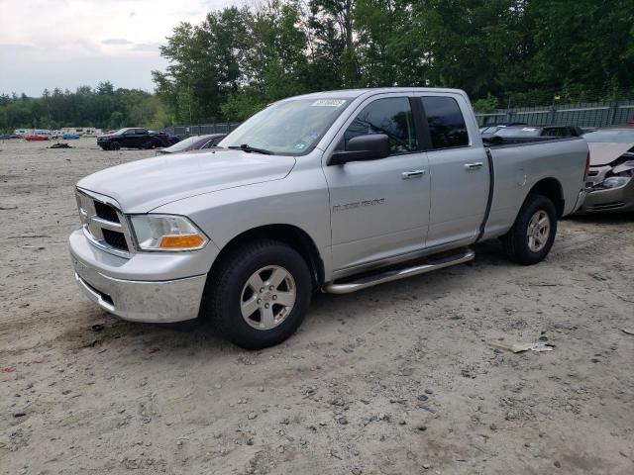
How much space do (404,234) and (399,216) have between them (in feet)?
0.64

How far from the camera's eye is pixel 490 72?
35156 mm

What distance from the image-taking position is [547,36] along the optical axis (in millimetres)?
30844

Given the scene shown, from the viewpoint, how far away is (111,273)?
3232mm

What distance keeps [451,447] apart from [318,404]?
82 centimetres

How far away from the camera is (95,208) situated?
363 cm

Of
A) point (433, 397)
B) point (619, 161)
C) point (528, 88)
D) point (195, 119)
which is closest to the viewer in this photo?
point (433, 397)

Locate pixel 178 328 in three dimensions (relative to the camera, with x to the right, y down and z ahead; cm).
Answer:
(-94, 62, 333)

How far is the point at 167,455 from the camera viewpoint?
2568mm

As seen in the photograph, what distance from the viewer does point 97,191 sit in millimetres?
3523

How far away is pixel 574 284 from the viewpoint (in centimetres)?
506

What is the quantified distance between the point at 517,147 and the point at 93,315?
454 centimetres

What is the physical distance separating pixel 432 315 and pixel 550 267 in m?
2.14

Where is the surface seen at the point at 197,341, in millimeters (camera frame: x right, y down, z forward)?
(-937, 820, 3824)

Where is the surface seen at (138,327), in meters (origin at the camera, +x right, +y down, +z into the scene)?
(-1.50, 0.75, 4.09)

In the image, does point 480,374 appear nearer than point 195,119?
Yes

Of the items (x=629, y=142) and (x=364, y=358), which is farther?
(x=629, y=142)

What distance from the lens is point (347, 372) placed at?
133 inches

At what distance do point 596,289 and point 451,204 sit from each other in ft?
5.93

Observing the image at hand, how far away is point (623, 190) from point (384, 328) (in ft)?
19.3

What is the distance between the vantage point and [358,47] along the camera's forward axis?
40531 millimetres

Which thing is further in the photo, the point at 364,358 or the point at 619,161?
the point at 619,161

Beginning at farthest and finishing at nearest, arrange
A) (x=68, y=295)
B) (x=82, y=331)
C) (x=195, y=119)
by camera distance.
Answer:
(x=195, y=119) > (x=68, y=295) > (x=82, y=331)
